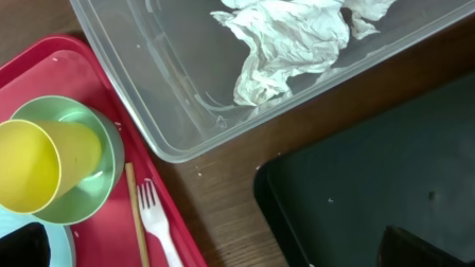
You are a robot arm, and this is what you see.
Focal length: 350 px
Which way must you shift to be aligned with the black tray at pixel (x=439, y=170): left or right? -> right
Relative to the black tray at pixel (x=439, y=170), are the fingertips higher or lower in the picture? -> lower
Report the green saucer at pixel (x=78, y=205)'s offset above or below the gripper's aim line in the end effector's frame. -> down by 14.2 cm
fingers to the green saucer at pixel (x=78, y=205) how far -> 26.8 cm
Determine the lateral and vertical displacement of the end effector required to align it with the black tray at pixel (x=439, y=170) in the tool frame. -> right by 19.3 cm, then down by 9.3 cm
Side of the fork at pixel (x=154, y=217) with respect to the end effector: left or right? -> left
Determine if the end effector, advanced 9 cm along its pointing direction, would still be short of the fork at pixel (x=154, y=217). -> yes
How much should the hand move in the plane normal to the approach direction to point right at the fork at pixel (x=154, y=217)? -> left by 5.9 cm, then down by 16.2 cm
